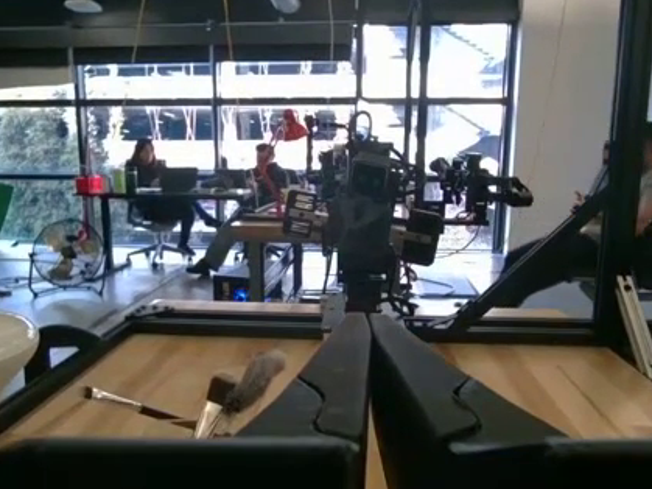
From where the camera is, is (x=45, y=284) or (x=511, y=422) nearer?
(x=511, y=422)

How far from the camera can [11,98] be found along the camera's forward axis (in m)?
4.305

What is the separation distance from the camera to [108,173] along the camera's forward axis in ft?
13.560

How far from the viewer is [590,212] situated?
69.8 cm

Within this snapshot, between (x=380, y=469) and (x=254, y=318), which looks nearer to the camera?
(x=380, y=469)

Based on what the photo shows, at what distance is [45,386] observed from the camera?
0.573 m

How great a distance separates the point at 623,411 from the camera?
1.775ft

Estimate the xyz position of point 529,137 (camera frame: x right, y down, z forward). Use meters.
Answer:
(1.582, -0.826, 3.915)

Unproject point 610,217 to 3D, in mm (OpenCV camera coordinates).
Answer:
(394, -38, 695)

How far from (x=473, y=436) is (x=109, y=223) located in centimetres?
454.0

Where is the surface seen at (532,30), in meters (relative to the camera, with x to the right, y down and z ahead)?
(1.584, -1.636, 3.858)

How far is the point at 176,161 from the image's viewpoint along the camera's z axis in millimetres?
4327

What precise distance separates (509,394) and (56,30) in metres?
4.842

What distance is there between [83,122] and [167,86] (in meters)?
0.803

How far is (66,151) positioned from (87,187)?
50.2cm

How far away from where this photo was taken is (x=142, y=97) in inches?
167.67

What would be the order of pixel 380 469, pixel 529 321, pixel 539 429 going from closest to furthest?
1. pixel 539 429
2. pixel 380 469
3. pixel 529 321

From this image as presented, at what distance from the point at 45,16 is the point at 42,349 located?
4.600m

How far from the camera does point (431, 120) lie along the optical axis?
411.5 centimetres

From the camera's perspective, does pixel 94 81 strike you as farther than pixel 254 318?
Yes

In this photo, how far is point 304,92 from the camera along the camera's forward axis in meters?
4.192

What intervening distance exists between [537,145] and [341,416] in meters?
4.258

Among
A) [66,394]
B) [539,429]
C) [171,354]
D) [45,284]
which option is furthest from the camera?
[45,284]
